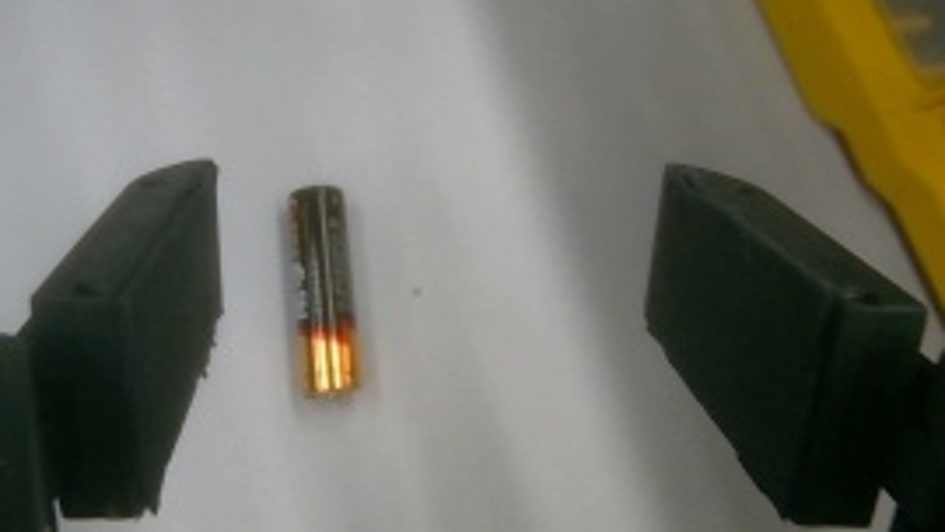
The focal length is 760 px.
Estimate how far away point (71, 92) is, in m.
0.199
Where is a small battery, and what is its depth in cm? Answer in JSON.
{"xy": [323, 288], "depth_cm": 17.7}
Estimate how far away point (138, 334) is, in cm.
7.0
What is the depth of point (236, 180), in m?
0.196
